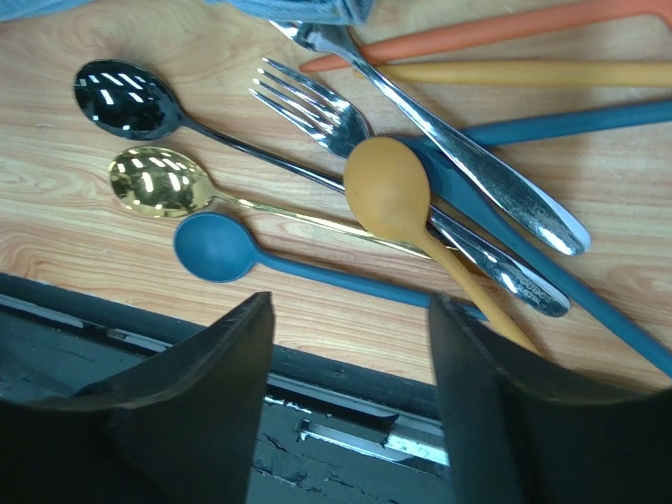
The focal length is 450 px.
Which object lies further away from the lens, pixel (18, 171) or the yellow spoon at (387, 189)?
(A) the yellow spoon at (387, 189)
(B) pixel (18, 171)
B
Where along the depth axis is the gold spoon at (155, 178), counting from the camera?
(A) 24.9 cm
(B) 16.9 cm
A
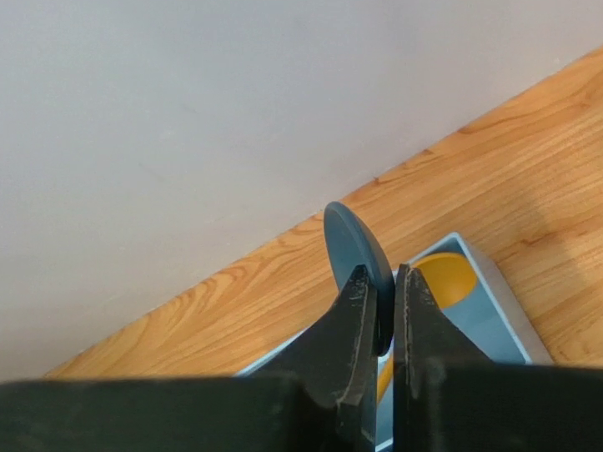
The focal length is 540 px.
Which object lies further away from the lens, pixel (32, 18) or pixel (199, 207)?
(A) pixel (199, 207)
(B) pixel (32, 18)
A
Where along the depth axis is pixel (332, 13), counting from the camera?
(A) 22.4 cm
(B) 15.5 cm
A
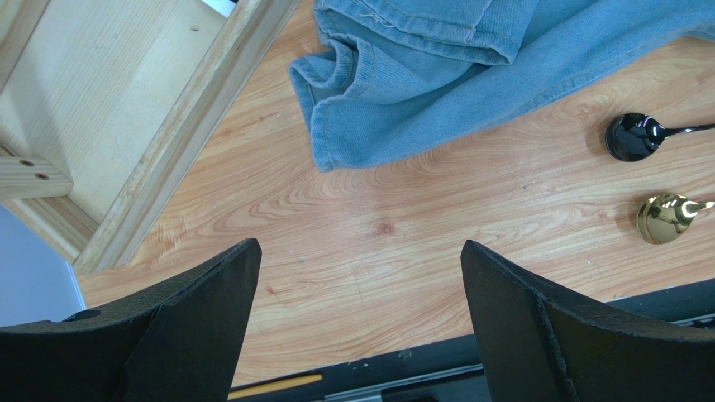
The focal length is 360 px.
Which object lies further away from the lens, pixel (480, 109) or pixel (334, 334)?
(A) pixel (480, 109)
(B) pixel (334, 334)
B
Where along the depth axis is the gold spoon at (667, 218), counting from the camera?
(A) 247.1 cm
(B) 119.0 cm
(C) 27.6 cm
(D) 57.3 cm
C
